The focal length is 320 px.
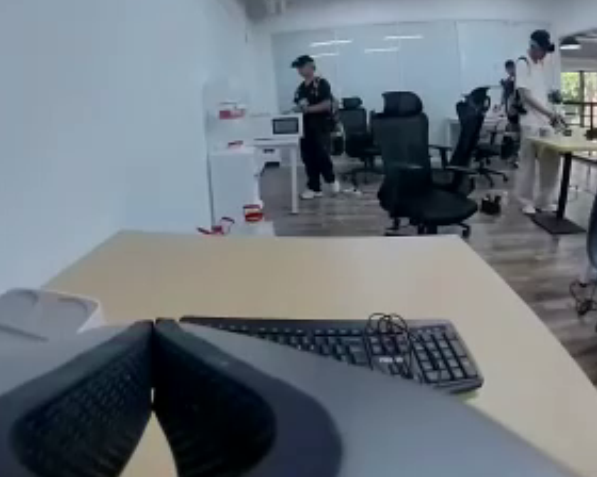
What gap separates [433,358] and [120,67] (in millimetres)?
1114

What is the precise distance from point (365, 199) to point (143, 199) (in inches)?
119.21

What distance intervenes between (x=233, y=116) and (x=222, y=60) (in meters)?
0.909

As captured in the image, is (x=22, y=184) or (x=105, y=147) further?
(x=105, y=147)

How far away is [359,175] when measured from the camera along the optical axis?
4808 mm

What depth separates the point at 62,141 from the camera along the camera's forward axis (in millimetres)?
611

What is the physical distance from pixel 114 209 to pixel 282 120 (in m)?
2.540

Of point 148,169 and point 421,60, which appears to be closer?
point 148,169

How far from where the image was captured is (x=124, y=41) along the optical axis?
0.858 meters

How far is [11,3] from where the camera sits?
14.30 inches

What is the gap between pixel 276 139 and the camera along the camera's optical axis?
10.251 feet

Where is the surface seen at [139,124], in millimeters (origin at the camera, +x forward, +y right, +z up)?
(1025, -561, 412)

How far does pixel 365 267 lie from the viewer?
78.1 cm

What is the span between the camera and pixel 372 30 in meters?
4.541

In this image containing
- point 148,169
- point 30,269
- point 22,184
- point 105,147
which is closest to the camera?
point 22,184

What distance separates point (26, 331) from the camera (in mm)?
338

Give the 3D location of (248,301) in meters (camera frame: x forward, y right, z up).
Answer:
(0.635, -0.091, -0.122)

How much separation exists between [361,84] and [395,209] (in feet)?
11.208

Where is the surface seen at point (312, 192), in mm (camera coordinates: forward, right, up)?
(3917, 171, 526)

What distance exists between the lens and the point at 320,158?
142.32 inches

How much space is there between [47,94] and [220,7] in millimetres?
2476

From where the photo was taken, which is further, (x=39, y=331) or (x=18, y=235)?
(x=18, y=235)

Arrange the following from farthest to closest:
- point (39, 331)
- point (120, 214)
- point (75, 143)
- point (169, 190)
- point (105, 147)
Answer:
point (169, 190)
point (120, 214)
point (105, 147)
point (75, 143)
point (39, 331)
